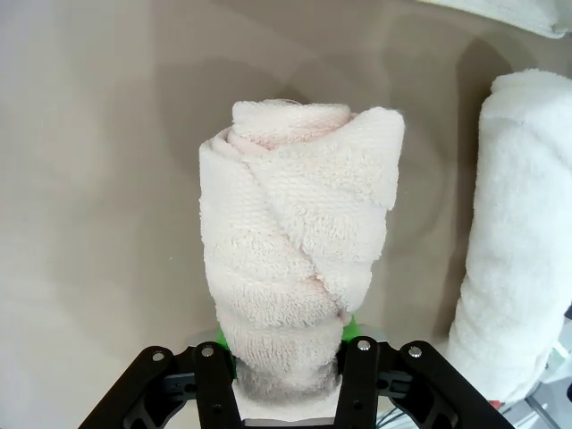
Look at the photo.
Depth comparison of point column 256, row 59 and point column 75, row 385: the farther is point column 75, row 385.
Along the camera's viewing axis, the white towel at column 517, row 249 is 0.138 m out.
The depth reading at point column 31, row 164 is 0.131 m.
